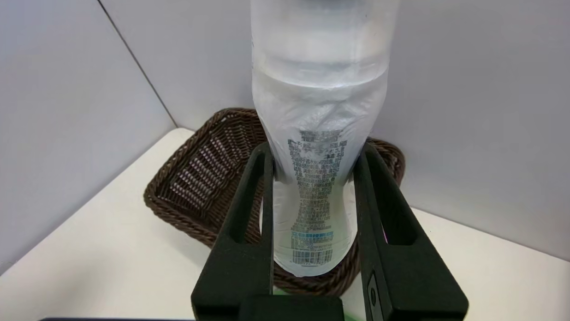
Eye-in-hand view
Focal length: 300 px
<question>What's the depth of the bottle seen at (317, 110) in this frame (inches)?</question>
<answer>That's 3.8 in.</answer>
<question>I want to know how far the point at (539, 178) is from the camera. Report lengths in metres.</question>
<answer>That's 0.269 m.</answer>
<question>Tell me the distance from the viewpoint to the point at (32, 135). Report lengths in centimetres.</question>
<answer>That's 46.6 cm.</answer>
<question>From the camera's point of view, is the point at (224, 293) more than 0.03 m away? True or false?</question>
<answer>True</answer>
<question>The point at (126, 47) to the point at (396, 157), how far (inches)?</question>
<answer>That's roughly 19.6 in.</answer>
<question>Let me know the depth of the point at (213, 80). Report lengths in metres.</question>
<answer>0.474 m or so.</answer>
